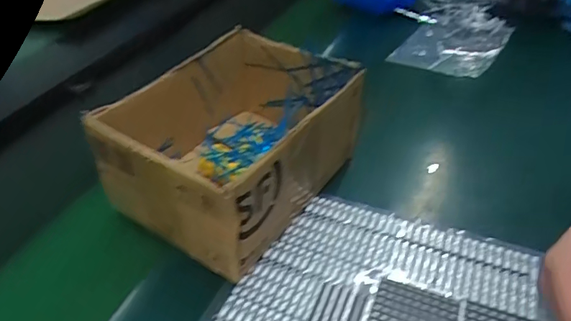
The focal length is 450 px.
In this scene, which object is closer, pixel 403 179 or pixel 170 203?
pixel 170 203

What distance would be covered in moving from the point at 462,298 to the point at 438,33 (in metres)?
0.469

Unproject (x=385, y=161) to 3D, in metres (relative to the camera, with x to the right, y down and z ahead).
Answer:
(0.182, 0.002, 0.818)

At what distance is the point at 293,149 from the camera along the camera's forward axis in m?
0.336

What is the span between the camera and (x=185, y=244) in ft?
1.210

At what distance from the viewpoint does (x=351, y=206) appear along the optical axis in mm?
413

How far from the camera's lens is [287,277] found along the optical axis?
1.176 feet

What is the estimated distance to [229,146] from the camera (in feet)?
1.420

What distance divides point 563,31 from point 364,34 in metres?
0.298

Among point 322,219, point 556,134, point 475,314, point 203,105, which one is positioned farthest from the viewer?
point 556,134

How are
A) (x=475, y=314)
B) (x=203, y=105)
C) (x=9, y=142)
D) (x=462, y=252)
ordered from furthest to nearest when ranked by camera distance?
(x=9, y=142) → (x=203, y=105) → (x=462, y=252) → (x=475, y=314)

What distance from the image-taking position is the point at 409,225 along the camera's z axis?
15.48 inches

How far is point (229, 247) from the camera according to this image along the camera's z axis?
333 millimetres

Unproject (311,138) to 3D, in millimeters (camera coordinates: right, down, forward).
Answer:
(20, -17, 355)

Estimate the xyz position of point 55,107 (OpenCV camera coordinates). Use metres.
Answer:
(-0.327, -0.075, 0.637)

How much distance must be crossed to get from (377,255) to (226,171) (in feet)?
0.489

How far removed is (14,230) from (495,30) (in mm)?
818

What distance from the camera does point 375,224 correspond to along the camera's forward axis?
39.4cm

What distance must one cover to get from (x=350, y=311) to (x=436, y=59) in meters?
0.425

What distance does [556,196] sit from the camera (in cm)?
95.5

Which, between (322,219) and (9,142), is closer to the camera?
(322,219)

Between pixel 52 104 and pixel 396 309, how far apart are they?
544mm

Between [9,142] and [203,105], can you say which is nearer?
[203,105]
